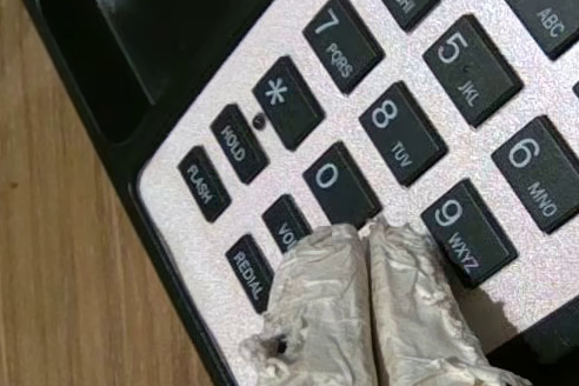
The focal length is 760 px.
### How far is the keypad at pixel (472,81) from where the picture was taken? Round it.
12 centimetres

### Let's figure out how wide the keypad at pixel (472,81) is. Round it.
1 centimetre

